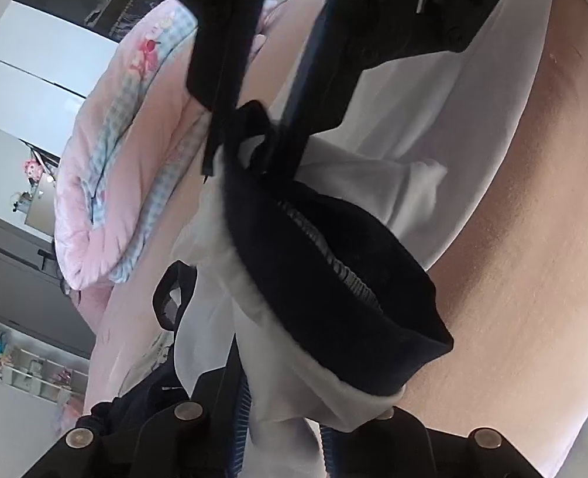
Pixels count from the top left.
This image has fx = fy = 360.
[request] Does point (412, 450) or point (239, 61) sit farther from the camera?
[reply] point (239, 61)
[request] Point (339, 301) is less than 0.03 metres from camera, true?
[reply] nope
[request] Camera-to-point (374, 293) range? No need to be exact.
[reply] about 0.08 metres
[request] What distance is there between point (380, 456) and point (374, 293)? No need to be exact.
[reply] about 0.04 metres
[request] How far into the scene is point (326, 74), counting from the camera? No need to be exact.
[reply] about 0.08 metres
[request] Find the depth of point (380, 456). No need to be exact.
[reply] about 0.07 metres
